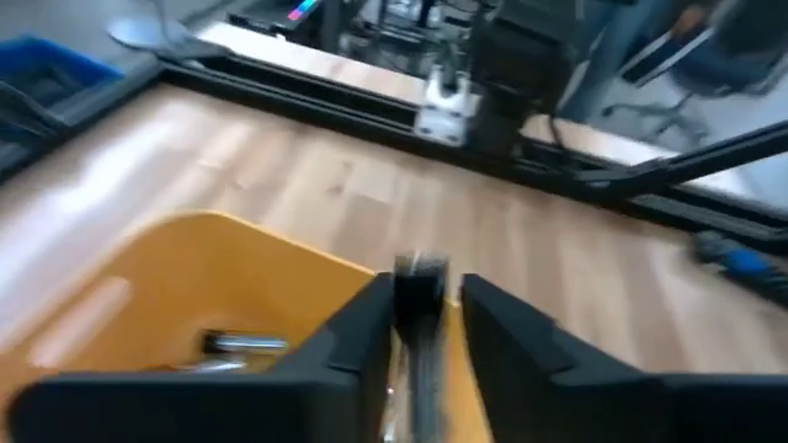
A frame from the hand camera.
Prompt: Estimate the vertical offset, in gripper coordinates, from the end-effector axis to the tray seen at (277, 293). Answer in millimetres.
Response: down: 64 millimeters

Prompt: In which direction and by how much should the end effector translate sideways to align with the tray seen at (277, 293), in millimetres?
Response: left: 81 millimeters

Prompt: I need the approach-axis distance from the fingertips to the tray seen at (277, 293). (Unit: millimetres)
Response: 112 millimeters

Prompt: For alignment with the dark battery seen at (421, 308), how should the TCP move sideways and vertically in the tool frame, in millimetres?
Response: left: 4 millimeters; down: 1 millimeter

